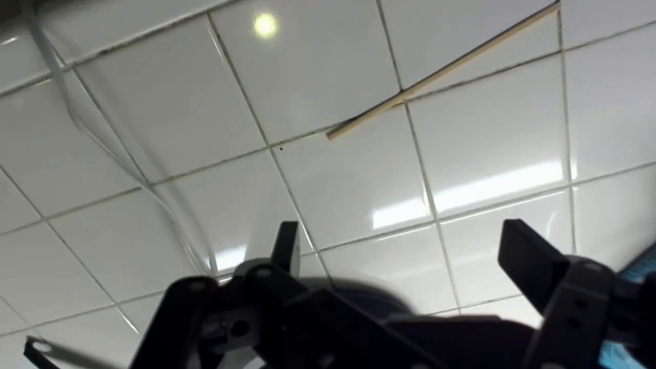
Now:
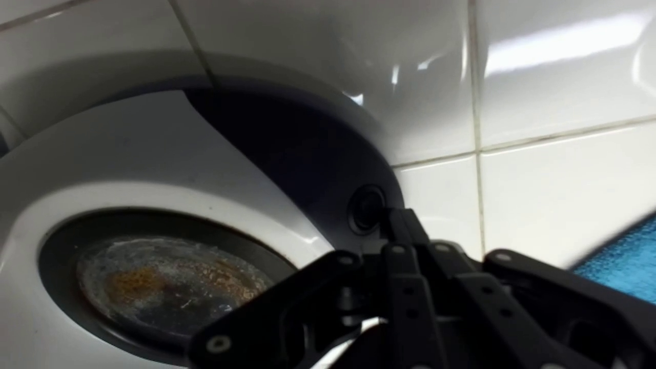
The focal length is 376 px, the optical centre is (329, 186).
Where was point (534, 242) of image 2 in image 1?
hidden
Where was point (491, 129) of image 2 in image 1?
[465, 298]
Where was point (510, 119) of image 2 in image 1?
[473, 293]
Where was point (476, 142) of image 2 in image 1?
[459, 304]
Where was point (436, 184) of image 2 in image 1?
hidden
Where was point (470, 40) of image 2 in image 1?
[449, 266]
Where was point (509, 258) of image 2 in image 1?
on the gripper
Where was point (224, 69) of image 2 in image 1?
[339, 280]
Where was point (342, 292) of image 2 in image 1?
on the gripper
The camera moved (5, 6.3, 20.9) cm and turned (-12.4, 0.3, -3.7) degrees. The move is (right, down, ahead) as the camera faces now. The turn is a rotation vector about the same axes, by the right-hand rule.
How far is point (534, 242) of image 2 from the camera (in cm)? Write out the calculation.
Match in image 1: hidden, so can't triangulate
Depth ≈ 22.2 cm
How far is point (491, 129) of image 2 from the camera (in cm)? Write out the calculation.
Match in image 1: (465, 298)
Lens distortion: small
Corrected for the turn = (465, 298) rotated by (12.4, -0.3, 3.7) degrees = (453, 221)
Shift in y = 221 - 129 = 92 px
Pixels from centre = 221 - 186 = 35 px
Depth = (focal length * move down - pixels from centre * move ahead) / shift = (376 * 6.3 - 35 * 20.9) / 92 = (2368.8 - 731.5) / 92 = 1637.3 / 92 = 17.8 cm
